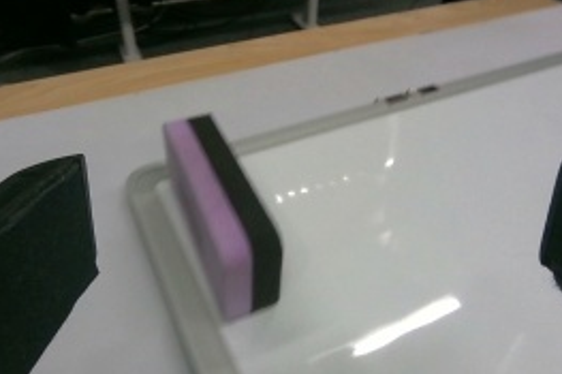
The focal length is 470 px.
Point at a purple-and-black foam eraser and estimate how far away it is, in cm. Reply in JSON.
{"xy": [238, 238], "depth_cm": 19.5}
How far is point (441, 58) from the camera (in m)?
0.450
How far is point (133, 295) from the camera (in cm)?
23.9
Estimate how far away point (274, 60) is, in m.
0.474
